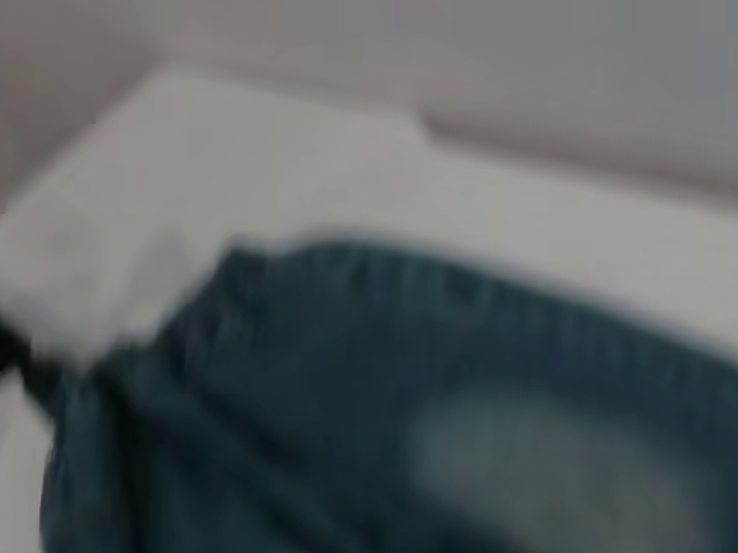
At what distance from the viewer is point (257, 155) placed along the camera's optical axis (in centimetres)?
60.2

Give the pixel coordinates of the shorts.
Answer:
[380, 466]

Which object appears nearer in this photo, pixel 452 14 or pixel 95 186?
pixel 452 14

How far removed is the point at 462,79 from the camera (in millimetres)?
526

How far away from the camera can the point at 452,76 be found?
1.735 feet

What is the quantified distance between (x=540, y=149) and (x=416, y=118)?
0.090 metres

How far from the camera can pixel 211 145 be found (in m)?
0.631

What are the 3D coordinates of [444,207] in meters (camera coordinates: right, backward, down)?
(0.044, -0.502, -0.041)

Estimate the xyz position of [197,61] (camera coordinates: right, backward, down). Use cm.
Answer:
(-13.8, -69.6, -17.4)

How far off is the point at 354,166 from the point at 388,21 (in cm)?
9.2

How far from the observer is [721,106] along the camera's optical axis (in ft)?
1.405

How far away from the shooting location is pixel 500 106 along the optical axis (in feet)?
1.716

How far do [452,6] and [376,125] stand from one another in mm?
110

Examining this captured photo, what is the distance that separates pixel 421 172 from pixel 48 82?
502 millimetres

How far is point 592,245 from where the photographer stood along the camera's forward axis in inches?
17.61

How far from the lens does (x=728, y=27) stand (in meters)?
0.393
